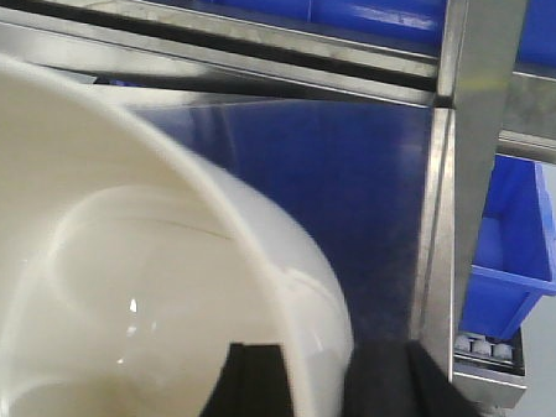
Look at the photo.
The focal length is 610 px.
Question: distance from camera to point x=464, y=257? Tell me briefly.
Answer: Its depth is about 66.2 cm.

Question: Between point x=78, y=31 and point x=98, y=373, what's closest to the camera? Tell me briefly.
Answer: It's point x=98, y=373.

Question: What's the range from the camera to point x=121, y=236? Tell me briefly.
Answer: 17.1 cm from the camera.

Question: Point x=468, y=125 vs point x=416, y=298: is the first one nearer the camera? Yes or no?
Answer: no

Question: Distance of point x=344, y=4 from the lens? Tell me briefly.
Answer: Approximately 59.5 cm.

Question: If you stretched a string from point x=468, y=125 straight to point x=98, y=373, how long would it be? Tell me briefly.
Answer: approx 46.6 cm

